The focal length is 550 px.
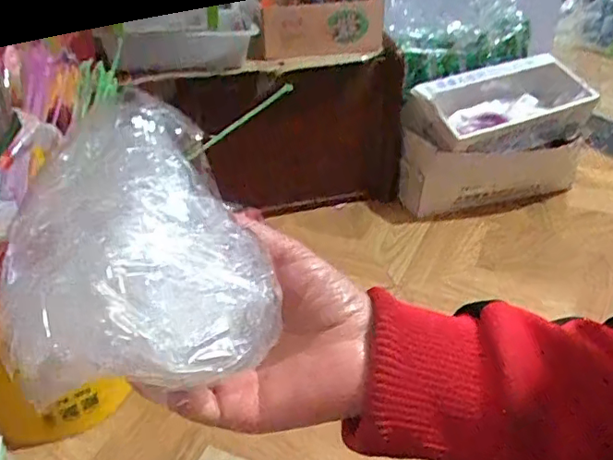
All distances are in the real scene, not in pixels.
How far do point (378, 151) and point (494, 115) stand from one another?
0.264 metres

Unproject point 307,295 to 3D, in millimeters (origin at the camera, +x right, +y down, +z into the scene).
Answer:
(1, 32, 273)

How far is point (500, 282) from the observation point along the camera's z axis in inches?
37.87

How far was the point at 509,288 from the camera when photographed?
952 millimetres

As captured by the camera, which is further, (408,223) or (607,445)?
(408,223)

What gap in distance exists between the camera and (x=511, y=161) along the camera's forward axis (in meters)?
1.112

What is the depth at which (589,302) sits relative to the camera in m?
0.947

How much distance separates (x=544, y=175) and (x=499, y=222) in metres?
0.155

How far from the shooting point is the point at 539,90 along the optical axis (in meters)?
1.186

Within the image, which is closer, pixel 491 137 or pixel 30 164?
pixel 30 164

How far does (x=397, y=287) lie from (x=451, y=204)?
0.749ft

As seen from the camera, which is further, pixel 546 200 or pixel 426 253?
pixel 546 200

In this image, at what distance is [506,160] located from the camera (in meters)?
1.104

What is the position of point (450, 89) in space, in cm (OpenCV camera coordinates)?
(29.8, -29.0, 113.1)

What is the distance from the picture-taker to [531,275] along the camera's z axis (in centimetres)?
96.9

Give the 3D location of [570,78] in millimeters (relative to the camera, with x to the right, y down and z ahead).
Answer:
(564, -322, 1173)

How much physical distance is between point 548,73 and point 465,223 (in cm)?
38.5

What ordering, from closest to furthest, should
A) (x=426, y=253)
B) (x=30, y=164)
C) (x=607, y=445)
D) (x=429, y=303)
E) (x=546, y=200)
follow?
(x=607, y=445) < (x=30, y=164) < (x=429, y=303) < (x=426, y=253) < (x=546, y=200)

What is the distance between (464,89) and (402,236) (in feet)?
1.102

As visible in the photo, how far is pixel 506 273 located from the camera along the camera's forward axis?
97.6cm

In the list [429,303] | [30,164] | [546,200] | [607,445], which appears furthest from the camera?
[546,200]

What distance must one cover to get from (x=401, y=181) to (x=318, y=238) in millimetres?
220

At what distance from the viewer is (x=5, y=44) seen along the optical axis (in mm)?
788
